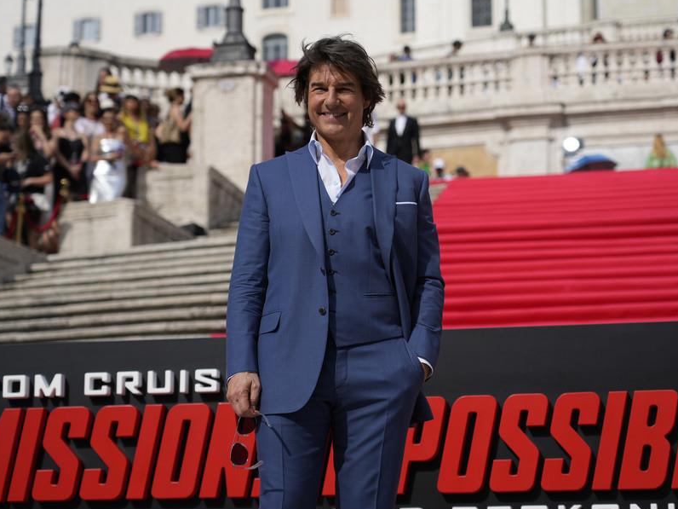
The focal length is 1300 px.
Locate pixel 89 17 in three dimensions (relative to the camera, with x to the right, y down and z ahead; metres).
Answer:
(-12.94, -12.26, 67.43)

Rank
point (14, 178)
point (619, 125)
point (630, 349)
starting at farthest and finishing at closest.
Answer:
point (619, 125)
point (14, 178)
point (630, 349)

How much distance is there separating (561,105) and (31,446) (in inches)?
793

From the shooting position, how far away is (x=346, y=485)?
4.16 metres

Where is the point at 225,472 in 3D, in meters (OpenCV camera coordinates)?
(-0.60, 1.14, 6.84)

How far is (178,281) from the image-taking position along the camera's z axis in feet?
37.3

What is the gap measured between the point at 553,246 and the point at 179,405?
16.2 feet

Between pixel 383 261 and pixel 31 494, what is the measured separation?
353 cm

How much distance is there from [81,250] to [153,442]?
703 centimetres

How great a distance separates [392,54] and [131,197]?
24.2m

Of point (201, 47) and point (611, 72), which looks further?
point (201, 47)

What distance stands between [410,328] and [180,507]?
9.84 feet

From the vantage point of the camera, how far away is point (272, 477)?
4.12 metres

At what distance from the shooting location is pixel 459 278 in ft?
33.7

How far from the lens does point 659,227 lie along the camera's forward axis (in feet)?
36.8

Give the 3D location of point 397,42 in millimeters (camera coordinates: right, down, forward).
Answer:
(2670, -9706, 59427)

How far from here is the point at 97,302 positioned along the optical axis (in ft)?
36.8

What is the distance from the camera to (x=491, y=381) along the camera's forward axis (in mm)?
6822

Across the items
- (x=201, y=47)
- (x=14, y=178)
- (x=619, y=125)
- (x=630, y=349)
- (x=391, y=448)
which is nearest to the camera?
(x=391, y=448)

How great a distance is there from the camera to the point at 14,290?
12164 mm

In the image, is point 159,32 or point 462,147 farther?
point 159,32

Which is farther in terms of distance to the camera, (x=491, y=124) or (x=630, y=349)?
(x=491, y=124)

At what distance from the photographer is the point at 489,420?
6.73 meters
